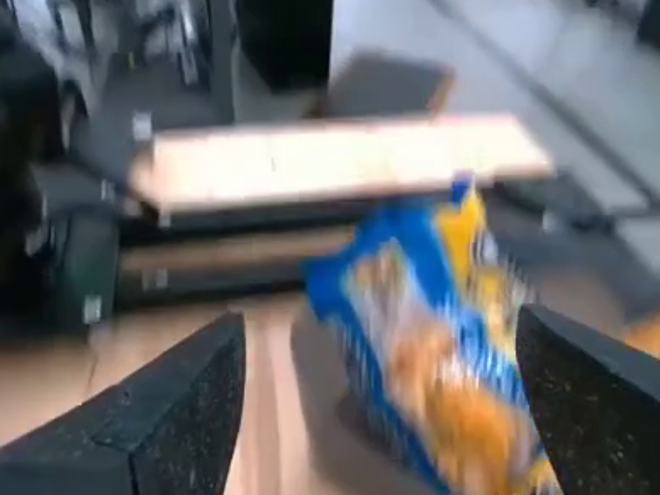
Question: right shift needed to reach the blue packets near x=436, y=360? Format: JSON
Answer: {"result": true}

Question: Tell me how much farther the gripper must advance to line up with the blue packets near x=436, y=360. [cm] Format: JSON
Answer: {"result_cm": 10.6}

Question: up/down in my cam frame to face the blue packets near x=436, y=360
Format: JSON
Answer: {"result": "down"}

